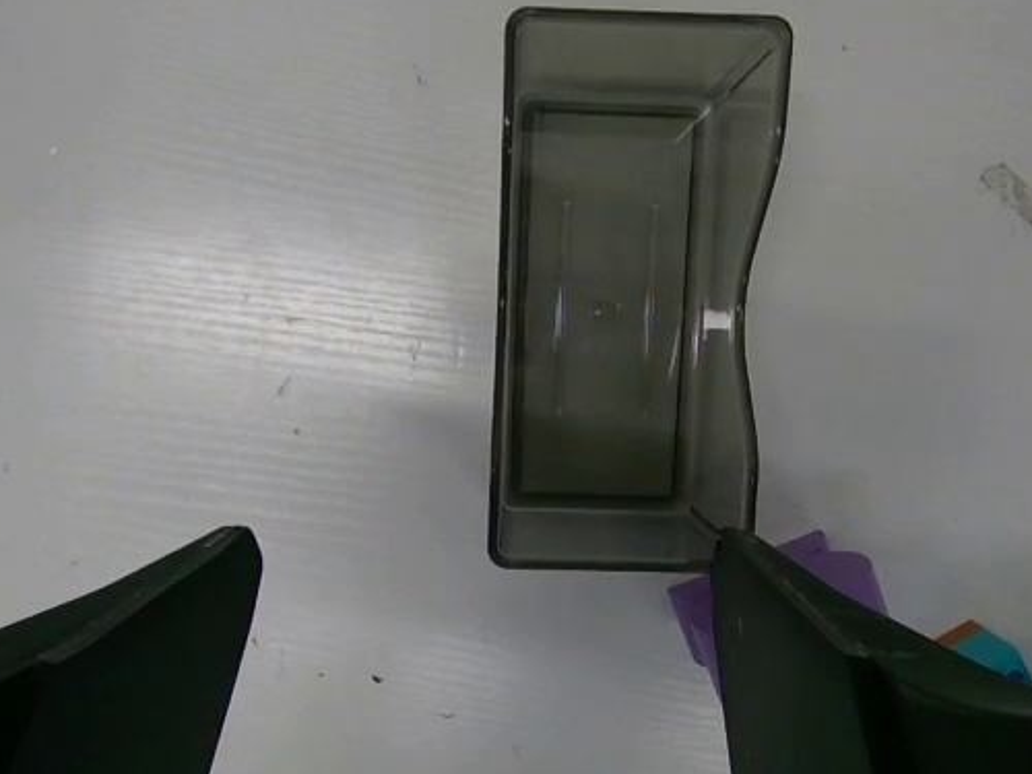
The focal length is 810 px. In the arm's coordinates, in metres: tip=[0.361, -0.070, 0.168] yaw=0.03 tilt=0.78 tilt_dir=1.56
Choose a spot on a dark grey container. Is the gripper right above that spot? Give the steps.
Dark grey container: pixel (645, 116)
Spot straight below the gripper: (467, 459)
Gap right in the picture ≈ 0.063 m
Gap up in the picture ≈ 0.123 m
Picture right, in the arm's axes = (cos(yaw), sin(yaw)) = (cos(0.03), sin(0.03)) = (1.000, 0.030)
Picture up, in the arm's axes = (-sin(yaw), cos(yaw)) = (-0.030, 1.000)
Move = gap right × picture right + gap up × picture up = 0.063 × (1.000, 0.030) + 0.123 × (-0.030, 1.000) = (0.059, 0.125) m
Goal = tip + move = (0.361, -0.070) + (0.059, 0.125) = (0.420, 0.055) m
Distance to move = √(0.059² + 0.125²) = 0.138 m
Lined up (within 0.02 m)? 0.138 ≥ 0.02, so no
